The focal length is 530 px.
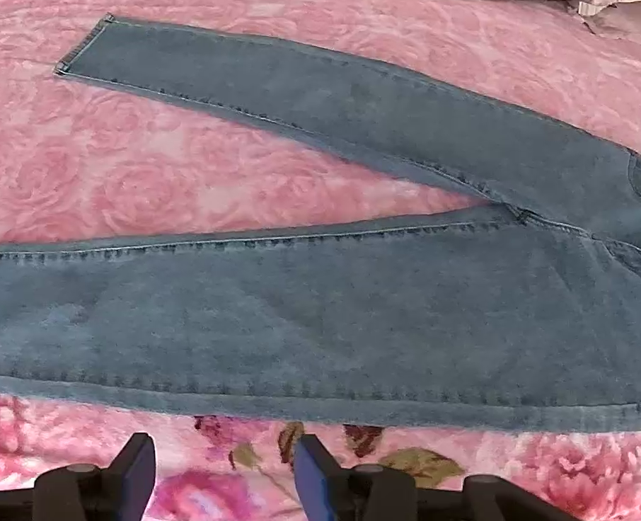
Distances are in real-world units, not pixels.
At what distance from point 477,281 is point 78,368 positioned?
1.308 ft

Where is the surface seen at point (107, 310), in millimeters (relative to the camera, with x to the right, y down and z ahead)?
(-202, 46, 471)

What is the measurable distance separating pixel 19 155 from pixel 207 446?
0.457 meters

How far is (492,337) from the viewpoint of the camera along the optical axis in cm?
49.3

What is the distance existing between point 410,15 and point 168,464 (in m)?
0.778

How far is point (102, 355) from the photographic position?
445 millimetres

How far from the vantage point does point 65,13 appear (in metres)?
0.789

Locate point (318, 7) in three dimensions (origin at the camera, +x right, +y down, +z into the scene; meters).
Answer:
(0.012, -0.425, 0.815)

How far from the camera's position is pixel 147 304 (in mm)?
479

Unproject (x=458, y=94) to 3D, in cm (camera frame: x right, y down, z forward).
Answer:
(20.2, -23.7, 71.0)

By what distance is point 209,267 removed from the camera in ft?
1.661

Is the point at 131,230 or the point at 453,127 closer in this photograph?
the point at 131,230

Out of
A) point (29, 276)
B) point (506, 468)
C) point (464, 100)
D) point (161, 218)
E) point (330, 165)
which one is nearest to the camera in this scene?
point (506, 468)

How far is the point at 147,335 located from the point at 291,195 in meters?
0.228

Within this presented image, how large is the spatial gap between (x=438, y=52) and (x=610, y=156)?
30.5 centimetres

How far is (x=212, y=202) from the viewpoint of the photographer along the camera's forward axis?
571 millimetres

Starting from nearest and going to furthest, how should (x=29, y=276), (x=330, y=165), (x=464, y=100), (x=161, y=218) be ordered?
(x=29, y=276) → (x=161, y=218) → (x=330, y=165) → (x=464, y=100)

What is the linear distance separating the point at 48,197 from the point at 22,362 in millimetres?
220

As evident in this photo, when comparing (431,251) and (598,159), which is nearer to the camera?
(431,251)

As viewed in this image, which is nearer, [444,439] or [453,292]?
[444,439]

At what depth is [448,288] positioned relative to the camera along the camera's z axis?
51.9 centimetres

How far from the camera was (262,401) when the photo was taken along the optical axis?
0.437 meters

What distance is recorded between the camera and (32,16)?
78.8cm
